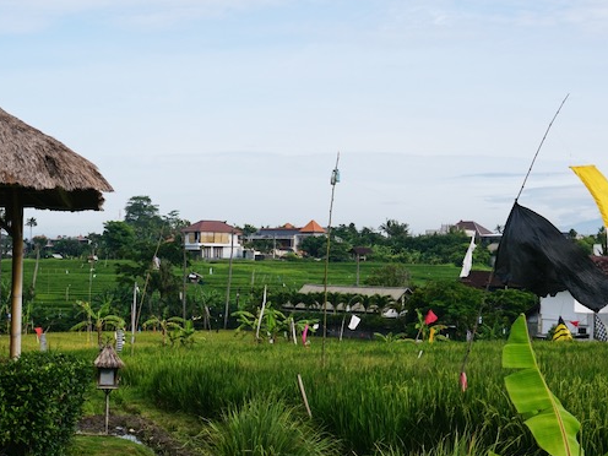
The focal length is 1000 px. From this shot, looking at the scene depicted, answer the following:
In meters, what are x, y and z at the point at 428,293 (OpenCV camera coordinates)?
(3.67, 1.94, 29.58)

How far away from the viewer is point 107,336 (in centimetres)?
2185

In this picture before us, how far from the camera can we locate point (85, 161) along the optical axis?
29.6 feet

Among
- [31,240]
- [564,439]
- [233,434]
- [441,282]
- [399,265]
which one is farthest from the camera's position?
[31,240]

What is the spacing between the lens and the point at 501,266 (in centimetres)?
787

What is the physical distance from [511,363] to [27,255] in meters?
51.5

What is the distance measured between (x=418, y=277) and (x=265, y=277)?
874 cm

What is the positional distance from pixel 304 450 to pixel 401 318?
78.1ft

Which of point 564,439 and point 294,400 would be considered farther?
point 294,400

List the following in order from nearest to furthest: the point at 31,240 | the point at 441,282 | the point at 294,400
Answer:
the point at 294,400 < the point at 441,282 < the point at 31,240

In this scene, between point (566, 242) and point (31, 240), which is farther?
point (31, 240)

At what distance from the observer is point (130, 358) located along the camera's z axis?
15190 millimetres

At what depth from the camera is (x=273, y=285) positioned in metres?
45.8

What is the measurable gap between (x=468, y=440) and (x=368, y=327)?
892 inches

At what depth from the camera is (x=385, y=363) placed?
486 inches

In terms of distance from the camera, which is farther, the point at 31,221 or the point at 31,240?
the point at 31,240

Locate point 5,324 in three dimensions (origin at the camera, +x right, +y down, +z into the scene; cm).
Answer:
(-795, 256, 2627)

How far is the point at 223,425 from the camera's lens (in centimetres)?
815

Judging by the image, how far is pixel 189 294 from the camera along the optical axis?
36.3 m

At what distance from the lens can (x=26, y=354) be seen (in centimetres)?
825

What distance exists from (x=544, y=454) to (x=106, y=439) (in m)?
4.23

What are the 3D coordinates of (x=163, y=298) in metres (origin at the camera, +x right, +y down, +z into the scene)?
(-4.47, 2.24, 31.58)

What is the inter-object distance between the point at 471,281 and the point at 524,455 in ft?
106
